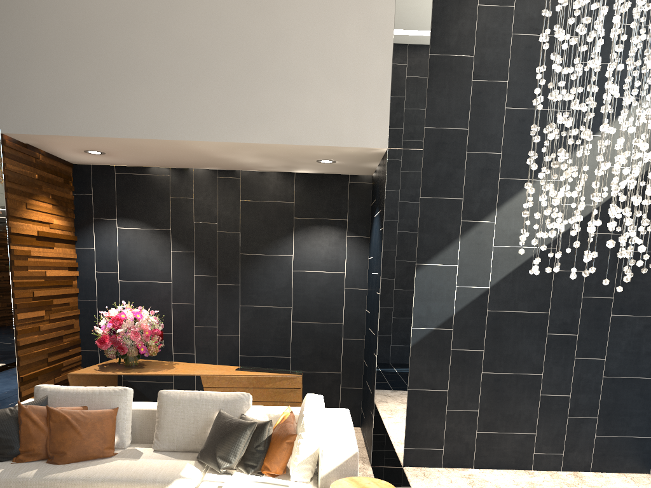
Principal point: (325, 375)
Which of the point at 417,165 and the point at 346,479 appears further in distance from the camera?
the point at 417,165

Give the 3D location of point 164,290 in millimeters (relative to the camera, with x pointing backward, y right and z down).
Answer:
(-6056, -1780, -946)

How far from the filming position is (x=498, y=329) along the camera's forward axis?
16.0 ft

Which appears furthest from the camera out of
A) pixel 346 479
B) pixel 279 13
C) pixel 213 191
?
pixel 213 191

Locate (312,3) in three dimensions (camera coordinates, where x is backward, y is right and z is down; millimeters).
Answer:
(-4378, -104, -2973)

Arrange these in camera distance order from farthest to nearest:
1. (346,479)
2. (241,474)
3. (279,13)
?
1. (279,13)
2. (241,474)
3. (346,479)

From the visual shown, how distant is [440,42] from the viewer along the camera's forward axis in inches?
175

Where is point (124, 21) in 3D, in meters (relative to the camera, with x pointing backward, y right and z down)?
(-4.39, -1.61, -2.83)

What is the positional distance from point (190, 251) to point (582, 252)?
3.91m

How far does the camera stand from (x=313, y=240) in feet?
19.6

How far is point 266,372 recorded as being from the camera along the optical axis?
218 inches

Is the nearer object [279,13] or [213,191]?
[279,13]

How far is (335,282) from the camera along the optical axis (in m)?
6.06

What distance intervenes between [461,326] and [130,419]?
2882 millimetres

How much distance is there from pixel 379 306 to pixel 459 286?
0.72 metres

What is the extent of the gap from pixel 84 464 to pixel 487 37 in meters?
4.51

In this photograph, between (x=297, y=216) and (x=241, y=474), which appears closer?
(x=241, y=474)

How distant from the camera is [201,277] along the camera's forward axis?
604 centimetres

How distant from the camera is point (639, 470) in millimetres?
5143

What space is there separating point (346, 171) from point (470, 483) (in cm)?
337

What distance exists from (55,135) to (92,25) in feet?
2.98

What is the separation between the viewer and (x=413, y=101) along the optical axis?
452 cm

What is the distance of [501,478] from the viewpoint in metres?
4.90
